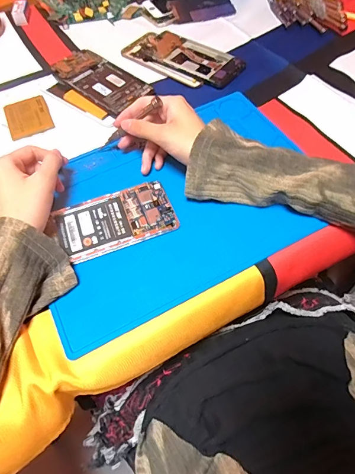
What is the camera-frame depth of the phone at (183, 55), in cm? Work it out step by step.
Opposite edges: (133, 41), (234, 79)
Real size parallel to the image plane ~ 15.9 cm
Size in pixels = sqrt((234 - 133)**2 + (79 - 41)**2) = 108 px
Focal length ~ 340 px
Distance = focal length * real size / size in pixels = 340 * 15.9 / 108 = 50.1 cm
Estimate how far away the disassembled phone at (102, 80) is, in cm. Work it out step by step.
Opposite edges: (52, 66), (153, 92)
Real size parallel to the image plane ~ 14.7 cm
Size in pixels = sqrt((153 - 52)**2 + (92 - 66)**2) = 104 px
Distance = focal length * real size / size in pixels = 340 * 14.7 / 104 = 48.1 cm
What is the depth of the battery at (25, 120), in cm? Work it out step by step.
Opposite edges: (7, 124), (49, 111)
Real size parallel to the image plane ~ 5.9 cm
Size in pixels = sqrt((49 - 7)**2 + (124 - 111)**2) = 44 px
Distance = focal length * real size / size in pixels = 340 * 5.9 / 44 = 45.6 cm
